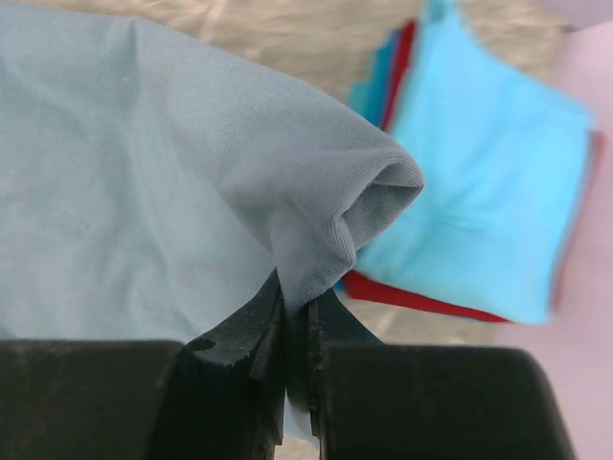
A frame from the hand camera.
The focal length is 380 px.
pixel (551, 426) z-depth	1 in
depth at the turquoise t-shirt at (489, 193)	12 in
the teal t-shirt at (372, 92) camera range	12 in
